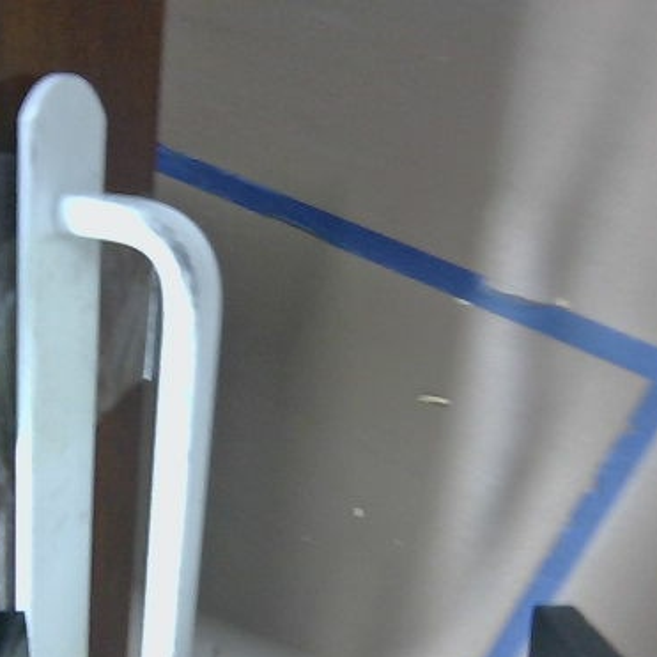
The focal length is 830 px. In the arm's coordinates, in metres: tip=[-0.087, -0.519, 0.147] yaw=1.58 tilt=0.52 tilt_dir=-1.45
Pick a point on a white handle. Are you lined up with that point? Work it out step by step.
White handle: pixel (186, 532)
Where the gripper would land: (473, 438)
Gap right in the image ≈ -0.021 m
Gap up in the image ≈ 0.015 m (measured in the arm's xy plane; from this camera angle, the point appears below the landing spot)
Image right, in the arm's axes = (cos(yaw), sin(yaw)) = (cos(1.58), sin(1.58)) = (-0.009, 1.000)
Image up, in the arm's axes = (-sin(yaw), cos(yaw)) = (-1.000, -0.009)
Move = gap right × image right + gap up × image up = -0.021 × (-0.009, 1.000) + 0.015 × (-1.000, -0.009) = (-0.015, -0.021) m
New position = tip + move = (-0.087, -0.519) + (-0.015, -0.021) = (-0.102, -0.540) m
Length of the move = √((-0.015)² + (-0.021)²) = 0.026 m
Lined up (within 0.02 m)? 0.026 ≥ 0.02, so no
